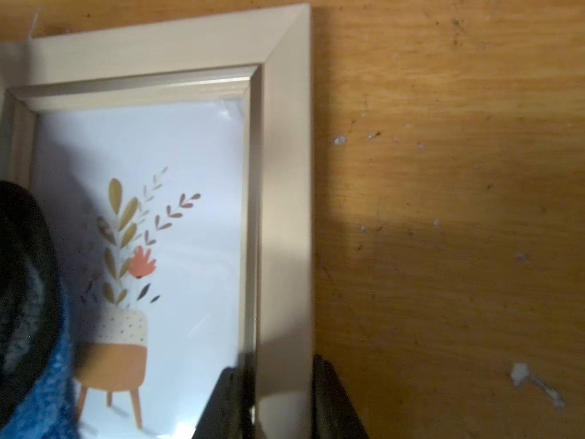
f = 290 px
Checking: how far is the wooden table near 498,227 from my camera right now in cm?
Answer: 10.5 cm.
Find the distance between pixel 303,310 and the camera. [cm]
Answer: 9.1 cm.
How far is pixel 555,99 from where the picture was taken in cm?
Answer: 10.8 cm.
